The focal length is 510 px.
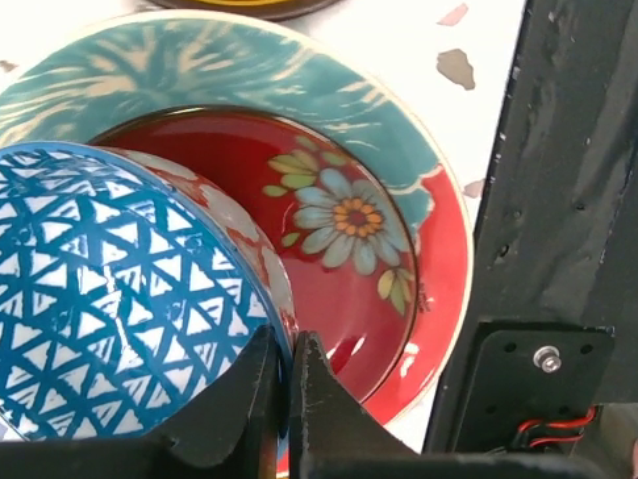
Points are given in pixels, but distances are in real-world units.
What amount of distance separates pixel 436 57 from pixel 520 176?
0.212 ft

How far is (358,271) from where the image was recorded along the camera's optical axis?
216mm

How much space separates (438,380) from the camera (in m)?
0.27

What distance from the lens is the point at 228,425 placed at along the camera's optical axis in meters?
0.08

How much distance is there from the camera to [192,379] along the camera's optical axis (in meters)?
0.18

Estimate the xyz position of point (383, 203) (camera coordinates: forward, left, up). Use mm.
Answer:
(194, -24, 14)

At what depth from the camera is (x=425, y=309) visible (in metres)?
0.23

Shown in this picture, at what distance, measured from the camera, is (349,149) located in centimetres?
19.9

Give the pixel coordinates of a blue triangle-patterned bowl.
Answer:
[86, 302]

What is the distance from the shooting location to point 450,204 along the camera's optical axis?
20.1 centimetres

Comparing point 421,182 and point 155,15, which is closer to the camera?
point 155,15

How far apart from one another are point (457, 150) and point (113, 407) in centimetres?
16.7

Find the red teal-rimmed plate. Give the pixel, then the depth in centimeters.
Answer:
(349, 236), 20.9 centimeters

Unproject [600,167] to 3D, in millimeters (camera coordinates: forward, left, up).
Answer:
(223, -123, 31)

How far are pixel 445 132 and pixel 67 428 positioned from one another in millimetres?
180

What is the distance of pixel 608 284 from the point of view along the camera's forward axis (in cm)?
24.7

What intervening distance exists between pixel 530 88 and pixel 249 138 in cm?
11.6

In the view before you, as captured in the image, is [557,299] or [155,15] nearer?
[155,15]

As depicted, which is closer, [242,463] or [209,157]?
[242,463]
